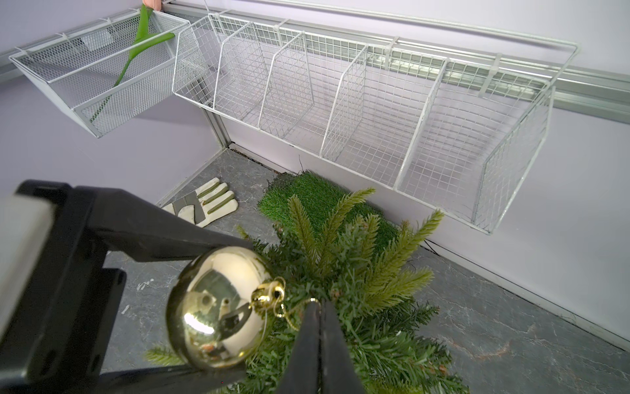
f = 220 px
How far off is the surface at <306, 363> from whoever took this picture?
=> ~6.3 cm
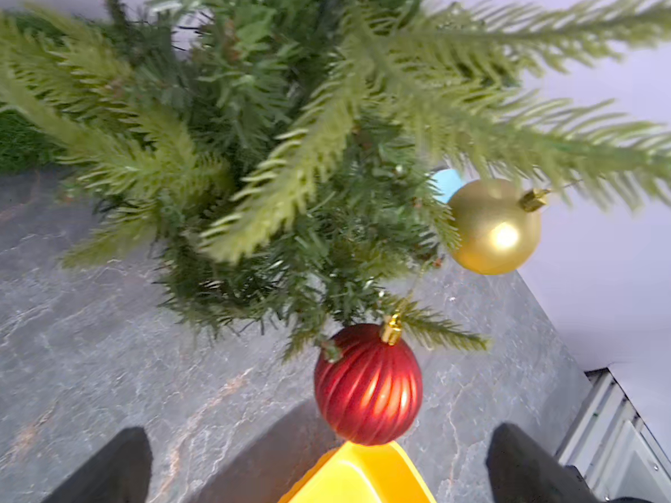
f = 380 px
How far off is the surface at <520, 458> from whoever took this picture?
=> ~8.7 cm
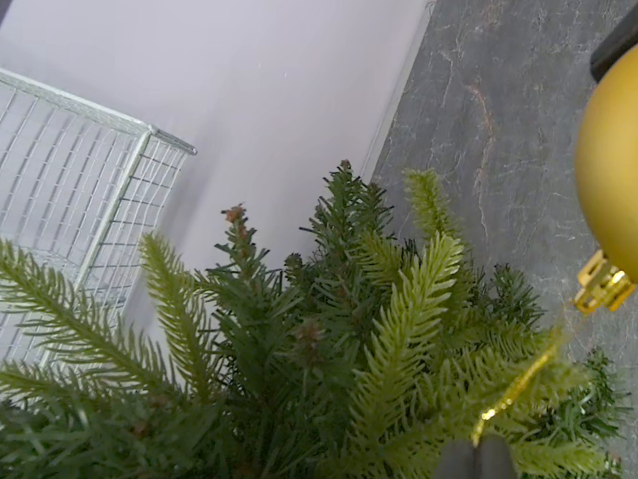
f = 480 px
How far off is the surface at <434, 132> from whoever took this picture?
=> ~55.3 cm
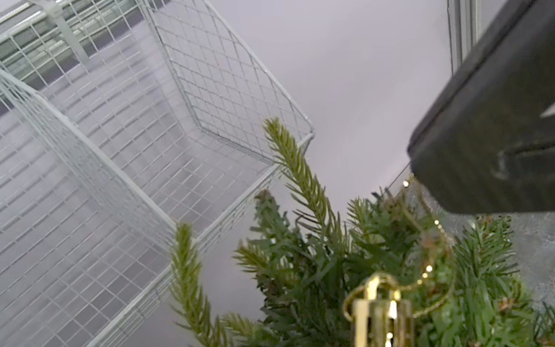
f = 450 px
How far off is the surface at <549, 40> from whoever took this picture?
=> ~5.3 cm
